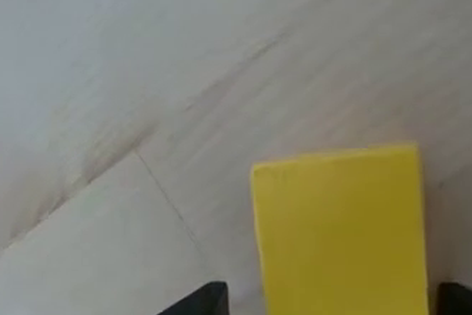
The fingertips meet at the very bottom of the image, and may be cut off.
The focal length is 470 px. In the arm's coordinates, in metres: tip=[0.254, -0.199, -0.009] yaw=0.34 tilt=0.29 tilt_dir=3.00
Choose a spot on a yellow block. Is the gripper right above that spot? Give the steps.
Yellow block: at (338, 198)
Where the gripper would land: (340, 302)
Error right in the picture ≈ 0.002 m
Error up in the picture ≈ 0.028 m
Picture right, in the arm's axes = (cos(yaw), sin(yaw)) = (cos(0.34), sin(0.34)) = (0.943, 0.333)
Picture up, in the arm's axes = (-sin(yaw), cos(yaw)) = (-0.333, 0.943)
Move = error right * picture right + error up * picture up = 0.002 * (0.943, 0.333) + 0.028 * (-0.333, 0.943) = (-0.007, 0.027) m
Target = tip + move = (0.254, -0.199) + (-0.007, 0.027) = (0.247, -0.172) m
Length of the move = sqrt((-0.007)^2 + 0.027^2) = 0.028 m
Lined up (within 0.02 m)? 0.028 >= 0.02, so no
